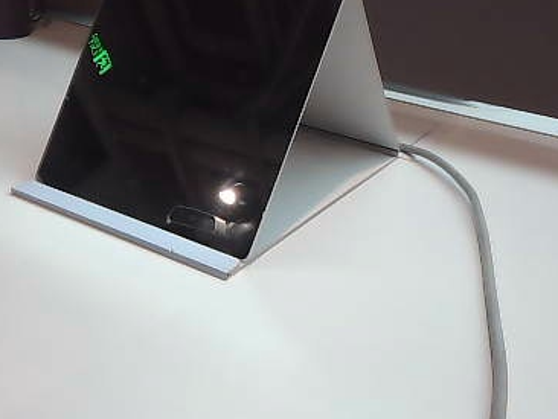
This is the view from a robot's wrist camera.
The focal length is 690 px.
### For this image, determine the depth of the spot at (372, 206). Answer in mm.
529 mm

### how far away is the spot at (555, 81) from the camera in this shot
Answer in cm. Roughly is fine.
67 cm

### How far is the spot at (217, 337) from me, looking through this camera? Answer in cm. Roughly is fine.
37 cm

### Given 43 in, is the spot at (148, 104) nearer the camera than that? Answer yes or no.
yes

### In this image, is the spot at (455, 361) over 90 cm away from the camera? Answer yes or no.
no

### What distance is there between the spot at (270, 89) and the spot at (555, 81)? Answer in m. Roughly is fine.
0.35 m

